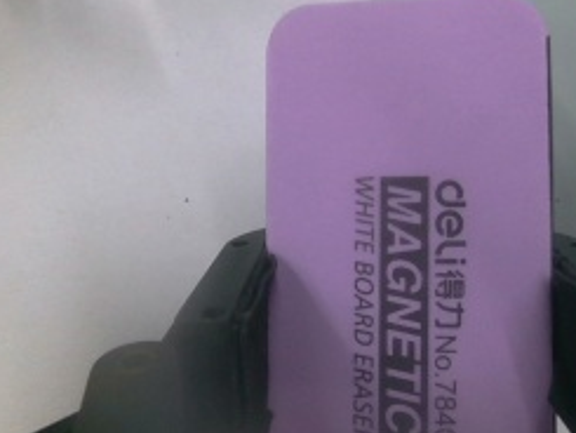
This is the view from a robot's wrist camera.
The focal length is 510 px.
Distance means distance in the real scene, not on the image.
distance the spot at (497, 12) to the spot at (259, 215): 5 inches
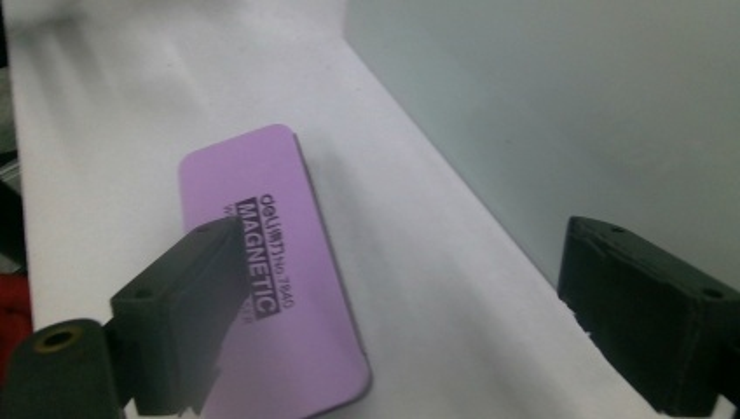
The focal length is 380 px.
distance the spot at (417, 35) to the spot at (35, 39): 10 inches
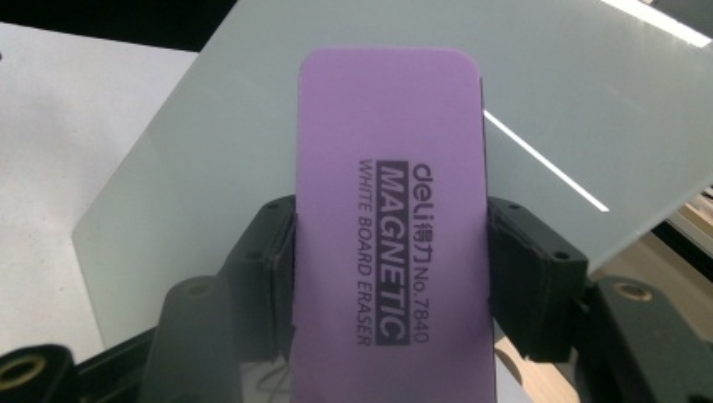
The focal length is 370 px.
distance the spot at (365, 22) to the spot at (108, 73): 15 inches
